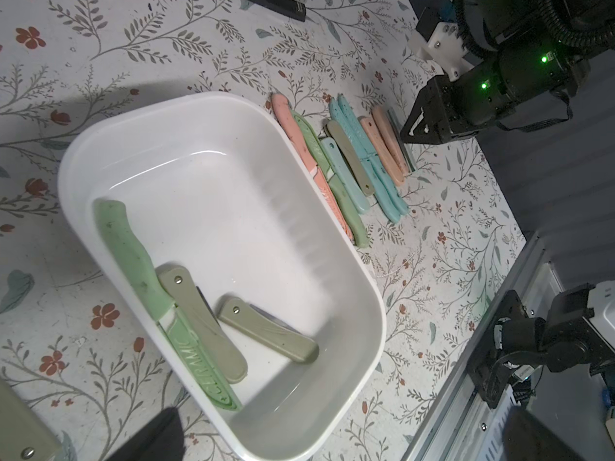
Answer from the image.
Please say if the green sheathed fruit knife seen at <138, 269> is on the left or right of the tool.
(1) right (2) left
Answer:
2
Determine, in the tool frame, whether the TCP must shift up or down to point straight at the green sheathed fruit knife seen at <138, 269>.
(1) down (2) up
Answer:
1
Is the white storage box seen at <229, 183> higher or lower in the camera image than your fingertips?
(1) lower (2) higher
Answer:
2
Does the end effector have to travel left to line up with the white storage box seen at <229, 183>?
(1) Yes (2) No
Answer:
1
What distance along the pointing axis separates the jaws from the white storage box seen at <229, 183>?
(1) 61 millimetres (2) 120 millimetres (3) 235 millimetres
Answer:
3
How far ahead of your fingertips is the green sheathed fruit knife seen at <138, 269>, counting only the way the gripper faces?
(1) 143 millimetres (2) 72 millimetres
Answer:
1
